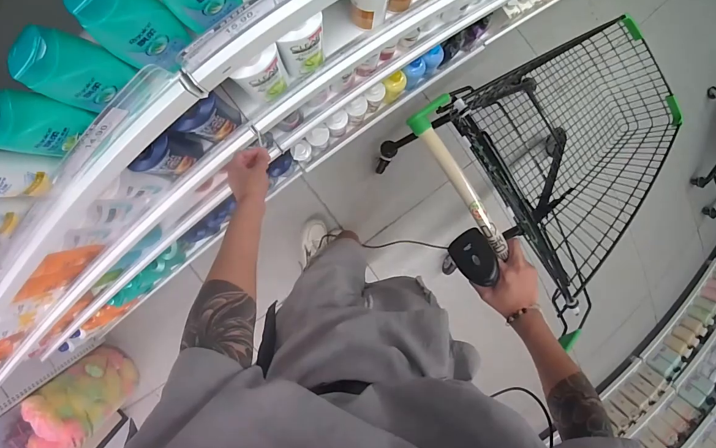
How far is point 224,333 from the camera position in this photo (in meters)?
0.37

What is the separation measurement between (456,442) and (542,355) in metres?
0.26

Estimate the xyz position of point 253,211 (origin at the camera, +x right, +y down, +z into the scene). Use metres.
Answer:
(-0.151, -0.019, 0.536)

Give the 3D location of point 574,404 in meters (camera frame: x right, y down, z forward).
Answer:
(0.298, 0.228, 0.400)

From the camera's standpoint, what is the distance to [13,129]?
7.55 inches

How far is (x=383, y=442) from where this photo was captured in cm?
29.1

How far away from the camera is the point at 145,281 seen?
1.17 metres

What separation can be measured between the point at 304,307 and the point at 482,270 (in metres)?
0.29

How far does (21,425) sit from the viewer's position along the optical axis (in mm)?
851

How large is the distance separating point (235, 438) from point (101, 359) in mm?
1542

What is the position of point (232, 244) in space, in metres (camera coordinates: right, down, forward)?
(-0.164, 0.027, 0.481)

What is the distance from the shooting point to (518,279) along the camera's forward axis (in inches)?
22.12

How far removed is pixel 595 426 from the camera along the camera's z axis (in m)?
0.35

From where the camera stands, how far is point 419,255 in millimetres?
1439

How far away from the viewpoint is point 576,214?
3.170ft
